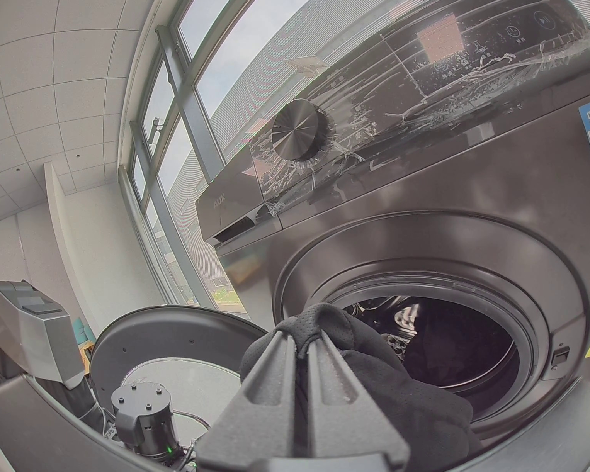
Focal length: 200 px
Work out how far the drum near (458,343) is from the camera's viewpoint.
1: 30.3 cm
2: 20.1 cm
1
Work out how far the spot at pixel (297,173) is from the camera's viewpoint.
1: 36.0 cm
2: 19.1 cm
2
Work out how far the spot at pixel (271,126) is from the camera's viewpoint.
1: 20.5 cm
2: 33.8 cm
1
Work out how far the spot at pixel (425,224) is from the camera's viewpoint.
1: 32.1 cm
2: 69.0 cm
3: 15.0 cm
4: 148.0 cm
3
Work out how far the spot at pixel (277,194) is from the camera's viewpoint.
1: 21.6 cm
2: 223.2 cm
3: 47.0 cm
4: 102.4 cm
1
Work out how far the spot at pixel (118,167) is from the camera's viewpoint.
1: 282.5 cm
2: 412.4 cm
1
